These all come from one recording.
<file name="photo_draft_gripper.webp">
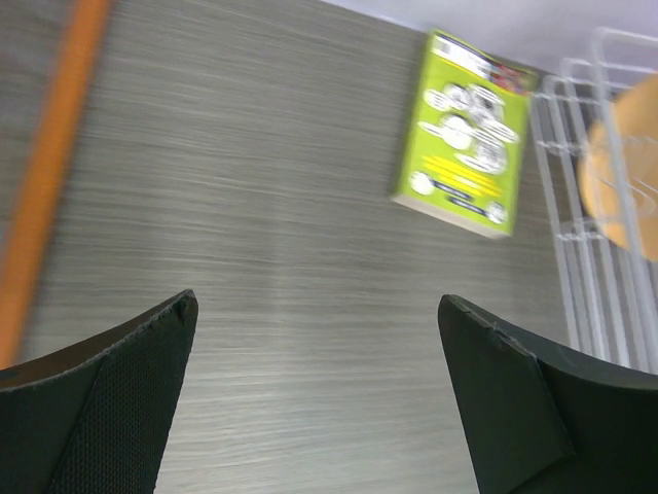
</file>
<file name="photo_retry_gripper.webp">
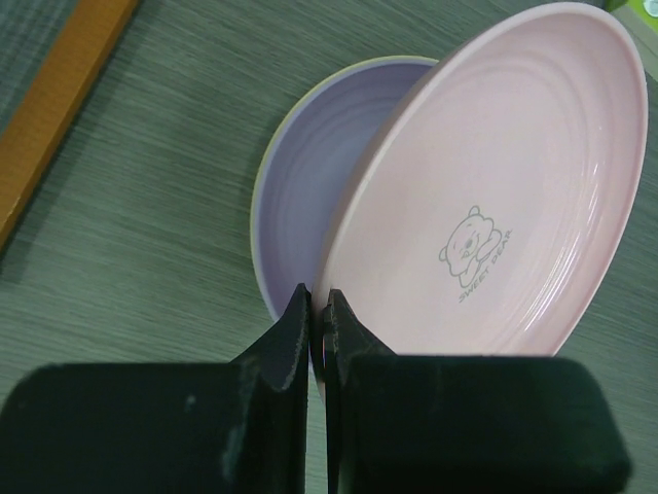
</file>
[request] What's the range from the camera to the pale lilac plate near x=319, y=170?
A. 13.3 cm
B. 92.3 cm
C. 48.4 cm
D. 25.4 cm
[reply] D. 25.4 cm
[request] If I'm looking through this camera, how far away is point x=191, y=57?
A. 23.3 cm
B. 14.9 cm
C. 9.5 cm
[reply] A. 23.3 cm
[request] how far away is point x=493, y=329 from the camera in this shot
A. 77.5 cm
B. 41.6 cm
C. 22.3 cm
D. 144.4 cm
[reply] C. 22.3 cm
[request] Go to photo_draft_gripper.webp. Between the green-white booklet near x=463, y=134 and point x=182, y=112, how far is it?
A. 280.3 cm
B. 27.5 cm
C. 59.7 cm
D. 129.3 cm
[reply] B. 27.5 cm
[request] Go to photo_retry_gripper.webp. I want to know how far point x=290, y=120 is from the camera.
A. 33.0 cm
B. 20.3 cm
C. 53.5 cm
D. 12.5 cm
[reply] B. 20.3 cm
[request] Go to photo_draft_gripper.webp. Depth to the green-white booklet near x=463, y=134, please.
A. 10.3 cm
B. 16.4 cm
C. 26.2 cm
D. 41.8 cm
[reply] D. 41.8 cm
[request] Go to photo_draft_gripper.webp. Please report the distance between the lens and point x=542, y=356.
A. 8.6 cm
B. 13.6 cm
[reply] A. 8.6 cm
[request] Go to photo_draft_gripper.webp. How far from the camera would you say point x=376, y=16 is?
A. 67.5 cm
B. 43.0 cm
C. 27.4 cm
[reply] B. 43.0 cm
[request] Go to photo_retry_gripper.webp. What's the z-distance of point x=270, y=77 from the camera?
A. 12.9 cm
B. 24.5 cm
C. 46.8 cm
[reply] B. 24.5 cm
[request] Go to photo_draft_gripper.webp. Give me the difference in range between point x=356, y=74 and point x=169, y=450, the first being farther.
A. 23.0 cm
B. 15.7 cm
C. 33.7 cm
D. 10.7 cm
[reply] D. 10.7 cm
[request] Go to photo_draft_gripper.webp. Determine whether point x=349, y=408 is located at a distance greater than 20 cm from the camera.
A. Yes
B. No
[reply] A. Yes
